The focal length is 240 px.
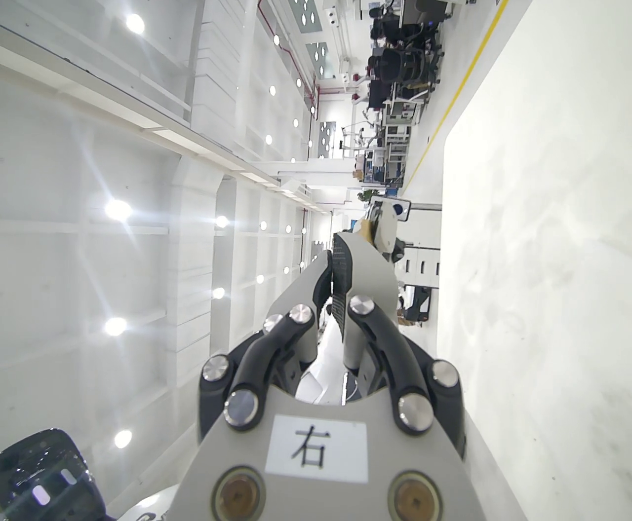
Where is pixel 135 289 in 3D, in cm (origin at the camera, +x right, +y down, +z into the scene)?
(-265.5, 61.7, 318.8)

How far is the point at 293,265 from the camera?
23.821ft

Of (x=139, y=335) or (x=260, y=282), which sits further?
(x=260, y=282)

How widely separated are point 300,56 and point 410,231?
20.047 feet

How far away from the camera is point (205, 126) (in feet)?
12.35

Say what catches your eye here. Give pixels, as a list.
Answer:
- padlock (367, 226)

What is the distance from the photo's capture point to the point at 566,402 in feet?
0.65

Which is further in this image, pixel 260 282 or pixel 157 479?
pixel 260 282

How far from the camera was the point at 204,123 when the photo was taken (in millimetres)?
3737

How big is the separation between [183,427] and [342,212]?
609.4 centimetres

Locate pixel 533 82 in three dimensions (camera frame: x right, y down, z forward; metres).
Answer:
(0.251, -0.196, 0.267)

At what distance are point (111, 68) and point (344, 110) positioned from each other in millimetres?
5251

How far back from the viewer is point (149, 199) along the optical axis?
10.714 feet

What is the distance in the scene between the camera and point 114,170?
9.202 feet

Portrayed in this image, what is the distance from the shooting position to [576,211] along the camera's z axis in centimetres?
20.5

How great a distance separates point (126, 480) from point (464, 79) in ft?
22.89

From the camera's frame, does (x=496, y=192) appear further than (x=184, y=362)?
No

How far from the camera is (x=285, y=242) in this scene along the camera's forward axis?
6904 mm
